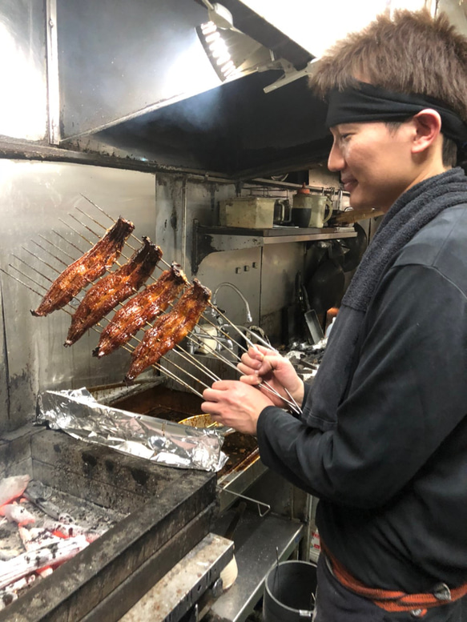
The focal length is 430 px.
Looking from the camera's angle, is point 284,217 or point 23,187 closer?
point 23,187

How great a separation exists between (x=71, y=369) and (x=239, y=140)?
92.2 inches

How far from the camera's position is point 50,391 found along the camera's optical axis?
239cm

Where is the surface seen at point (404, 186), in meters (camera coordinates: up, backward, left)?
(0.37, -1.27, -0.51)

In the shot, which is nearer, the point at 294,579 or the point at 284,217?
the point at 294,579

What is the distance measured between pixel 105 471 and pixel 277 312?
383 centimetres

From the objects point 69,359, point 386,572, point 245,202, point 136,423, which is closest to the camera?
point 386,572

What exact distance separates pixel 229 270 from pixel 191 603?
3249 mm

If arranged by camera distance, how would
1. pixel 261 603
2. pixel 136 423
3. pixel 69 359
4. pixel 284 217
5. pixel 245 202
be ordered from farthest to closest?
pixel 284 217
pixel 245 202
pixel 261 603
pixel 69 359
pixel 136 423

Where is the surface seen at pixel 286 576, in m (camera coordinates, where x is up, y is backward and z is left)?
(-1.75, -2.81, -0.35)

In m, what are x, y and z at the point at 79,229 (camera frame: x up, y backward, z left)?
(0.51, -2.68, 0.97)

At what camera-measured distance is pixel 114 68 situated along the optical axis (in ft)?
8.45

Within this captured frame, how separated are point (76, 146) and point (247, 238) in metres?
1.56

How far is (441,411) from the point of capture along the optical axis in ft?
3.34

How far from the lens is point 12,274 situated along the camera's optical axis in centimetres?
234

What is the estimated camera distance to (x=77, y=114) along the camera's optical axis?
2463 millimetres

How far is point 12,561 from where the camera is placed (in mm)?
1770

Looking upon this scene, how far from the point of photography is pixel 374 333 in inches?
44.1

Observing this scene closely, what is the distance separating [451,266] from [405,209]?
0.92 ft

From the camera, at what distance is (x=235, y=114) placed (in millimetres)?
3223

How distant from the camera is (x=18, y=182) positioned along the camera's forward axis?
230cm

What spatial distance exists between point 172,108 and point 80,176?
0.79 meters

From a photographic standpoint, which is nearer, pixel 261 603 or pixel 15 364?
pixel 15 364
